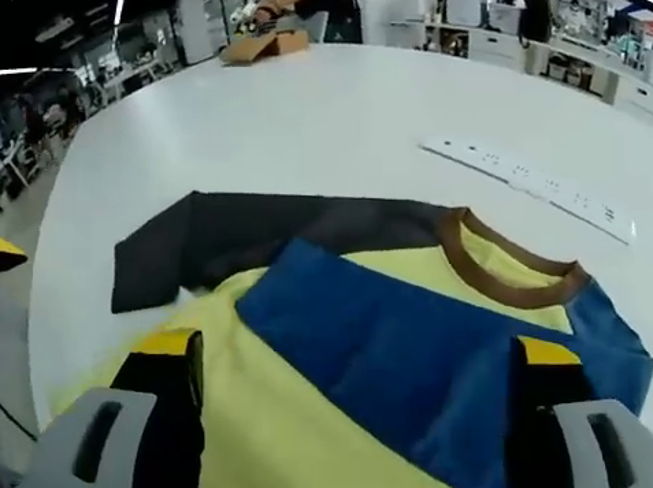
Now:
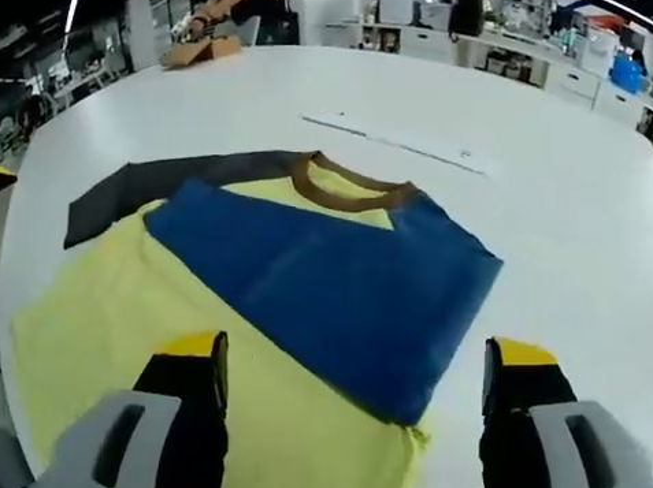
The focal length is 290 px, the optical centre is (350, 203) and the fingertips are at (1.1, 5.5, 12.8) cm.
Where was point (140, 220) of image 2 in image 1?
[229, 304]
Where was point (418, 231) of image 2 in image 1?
[593, 333]
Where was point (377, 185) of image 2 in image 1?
[545, 266]
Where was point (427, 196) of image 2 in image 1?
[596, 282]
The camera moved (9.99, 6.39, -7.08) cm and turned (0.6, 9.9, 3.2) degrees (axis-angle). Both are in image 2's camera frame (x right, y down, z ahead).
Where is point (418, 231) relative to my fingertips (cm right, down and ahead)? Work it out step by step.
Same point in image 1: (593, 333)
Lens distortion: too large to triangulate
Estimated depth ~ 23.9 cm
Right of the camera = (x - centre x) * depth / focal length = (418 - 350) * 23.9 / 290 = 5.6 cm
Down from the camera = (y - centre y) * depth / focal length = (231 - 203) * 23.9 / 290 = 2.3 cm
Offset = (right, down, depth) - fingertips = (5.6, 2.3, 23.9) - (1.1, 5.5, 12.8) = (4.5, -3.2, 11.1) cm
Would the fingertips close on that exact spot? no
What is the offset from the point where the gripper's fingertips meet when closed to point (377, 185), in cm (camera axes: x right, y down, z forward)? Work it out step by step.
Same point in image 1: (545, 266)
Lens distortion: too large to triangulate
Estimated depth ~ 29.4 cm
Right of the camera = (x - centre x) * depth / focal length = (377 - 350) * 29.4 / 290 = 2.7 cm
Down from the camera = (y - centre y) * depth / focal length = (185 - 203) * 29.4 / 290 = -1.8 cm
Offset = (right, down, depth) - fingertips = (2.7, -1.8, 29.4) - (1.1, 5.5, 12.8) = (1.6, -7.3, 16.6) cm
Would the fingertips close on that exact spot? no
